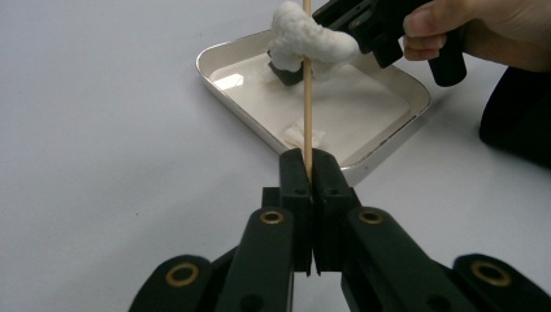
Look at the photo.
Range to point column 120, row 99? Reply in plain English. Around 201 mm.
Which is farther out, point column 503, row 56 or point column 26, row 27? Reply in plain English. Point column 26, row 27 is deeper.
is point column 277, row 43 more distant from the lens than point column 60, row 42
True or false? false
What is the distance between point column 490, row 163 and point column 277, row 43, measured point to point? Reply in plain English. About 201 mm apart.
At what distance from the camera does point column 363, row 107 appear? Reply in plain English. Roughly 232 mm.
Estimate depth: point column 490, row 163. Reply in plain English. The camera is 213 mm from point column 490, row 163.
